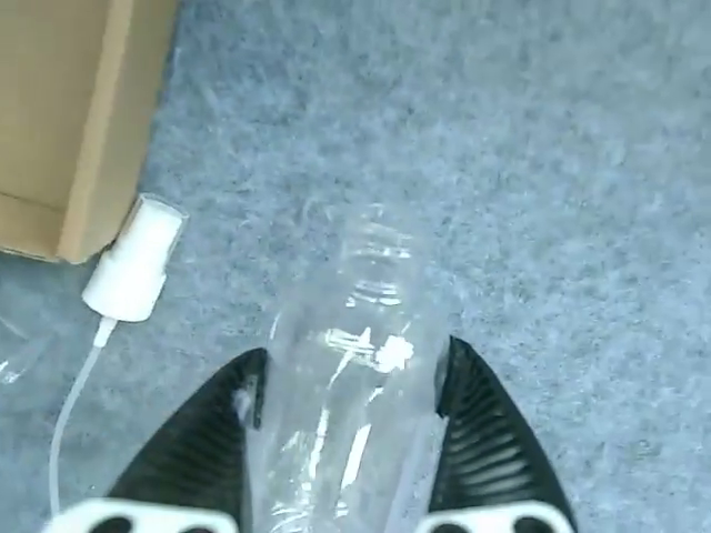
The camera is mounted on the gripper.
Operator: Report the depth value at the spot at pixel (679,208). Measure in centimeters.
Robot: Approx. 19.1cm.
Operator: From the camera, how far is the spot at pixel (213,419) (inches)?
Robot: Approx. 3.8in.
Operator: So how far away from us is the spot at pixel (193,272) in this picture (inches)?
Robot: Approx. 7.3in.
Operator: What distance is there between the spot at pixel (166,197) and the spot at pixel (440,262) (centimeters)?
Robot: Approx. 10.2cm.
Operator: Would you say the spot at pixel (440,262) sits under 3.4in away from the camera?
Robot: No.
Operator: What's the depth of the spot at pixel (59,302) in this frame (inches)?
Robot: Approx. 7.3in.
